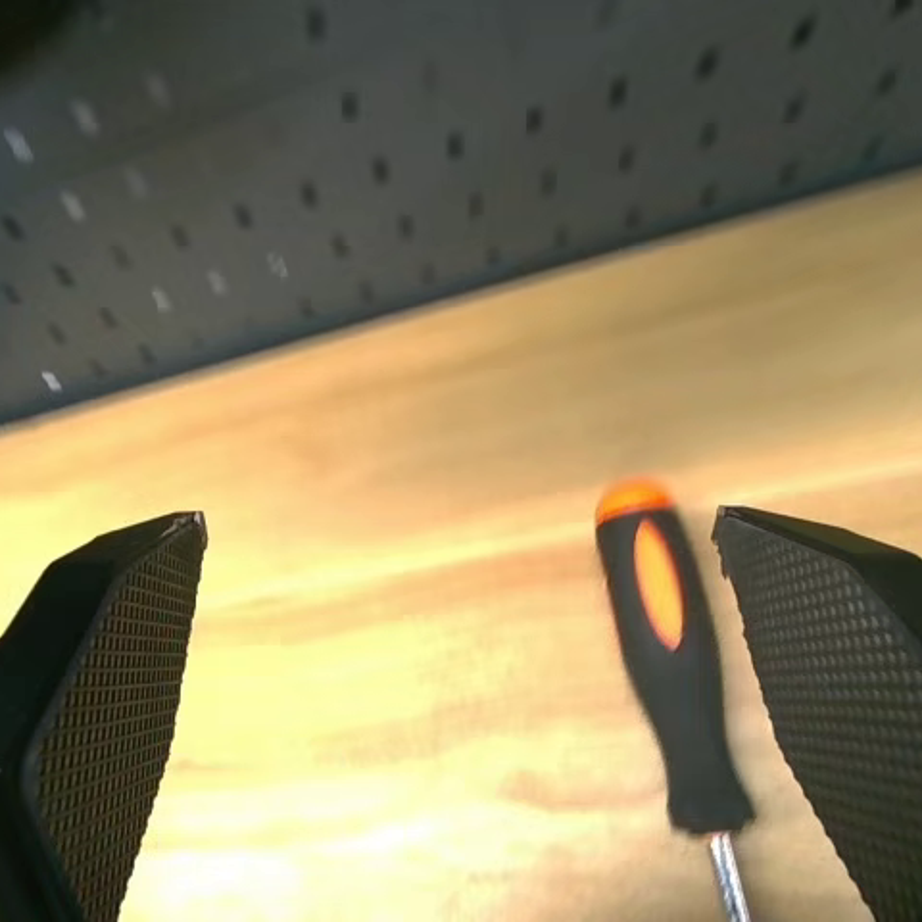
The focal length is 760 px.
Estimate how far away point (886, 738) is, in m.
0.070
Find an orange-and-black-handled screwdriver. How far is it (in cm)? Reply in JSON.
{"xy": [671, 655], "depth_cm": 18.7}
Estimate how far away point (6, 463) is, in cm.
33.2
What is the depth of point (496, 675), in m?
0.217
